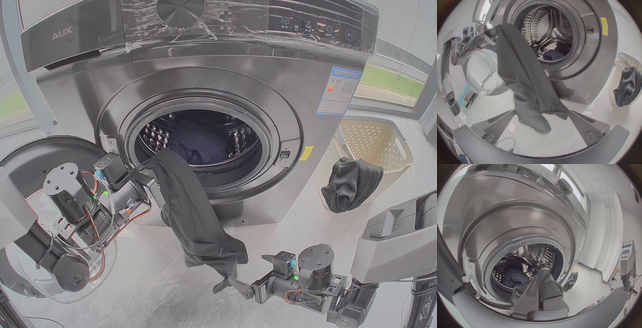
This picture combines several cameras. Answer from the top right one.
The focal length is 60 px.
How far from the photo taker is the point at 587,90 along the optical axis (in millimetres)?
215

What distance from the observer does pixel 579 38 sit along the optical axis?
0.371 feet

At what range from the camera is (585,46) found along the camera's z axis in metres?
0.125

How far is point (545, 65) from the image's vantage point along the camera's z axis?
1.038 ft

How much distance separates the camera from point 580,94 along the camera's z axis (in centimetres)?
26.7

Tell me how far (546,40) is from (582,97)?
52.3 cm

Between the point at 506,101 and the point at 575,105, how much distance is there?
731 millimetres

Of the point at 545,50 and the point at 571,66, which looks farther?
the point at 545,50

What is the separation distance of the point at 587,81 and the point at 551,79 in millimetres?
183

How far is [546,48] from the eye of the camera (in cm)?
48.3

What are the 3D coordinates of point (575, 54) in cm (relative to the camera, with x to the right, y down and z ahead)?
(12.5, -9.3, 16.0)

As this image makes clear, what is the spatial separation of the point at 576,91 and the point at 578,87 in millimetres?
33

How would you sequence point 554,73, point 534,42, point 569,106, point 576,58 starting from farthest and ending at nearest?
point 534,42, point 569,106, point 554,73, point 576,58

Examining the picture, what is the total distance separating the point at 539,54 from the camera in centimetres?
53.5

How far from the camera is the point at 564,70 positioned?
9.17 inches

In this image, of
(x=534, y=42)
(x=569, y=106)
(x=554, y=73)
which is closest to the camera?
(x=554, y=73)

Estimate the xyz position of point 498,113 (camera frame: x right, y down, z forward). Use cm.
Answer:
(-47.4, 36.9, 49.3)

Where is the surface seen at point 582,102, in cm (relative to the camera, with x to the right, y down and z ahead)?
(29.6, 14.1, 30.7)

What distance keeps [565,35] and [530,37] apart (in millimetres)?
320

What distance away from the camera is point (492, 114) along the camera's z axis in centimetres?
49.2

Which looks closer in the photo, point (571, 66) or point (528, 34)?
point (571, 66)

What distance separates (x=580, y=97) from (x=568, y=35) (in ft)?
1.442

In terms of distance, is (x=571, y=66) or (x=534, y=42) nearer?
(x=571, y=66)
